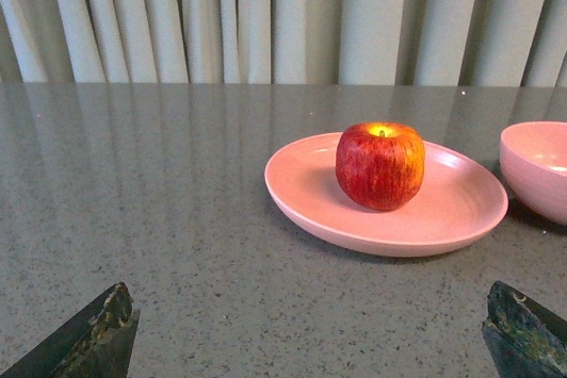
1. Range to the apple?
about 31.5 cm
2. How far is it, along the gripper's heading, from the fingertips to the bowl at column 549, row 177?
about 19.2 cm
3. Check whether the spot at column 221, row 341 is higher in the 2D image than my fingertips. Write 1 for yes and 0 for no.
0
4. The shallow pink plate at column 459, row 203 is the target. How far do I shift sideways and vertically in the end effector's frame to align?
right: 15.5 cm, then down: 11.1 cm
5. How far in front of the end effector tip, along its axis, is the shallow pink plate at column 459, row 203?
about 22.7 cm
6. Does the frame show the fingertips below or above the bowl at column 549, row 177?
below
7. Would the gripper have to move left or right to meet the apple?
right
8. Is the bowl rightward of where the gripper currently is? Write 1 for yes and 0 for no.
1
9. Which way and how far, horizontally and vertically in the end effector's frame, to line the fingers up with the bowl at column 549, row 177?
right: 19.7 cm, then down: 6.9 cm
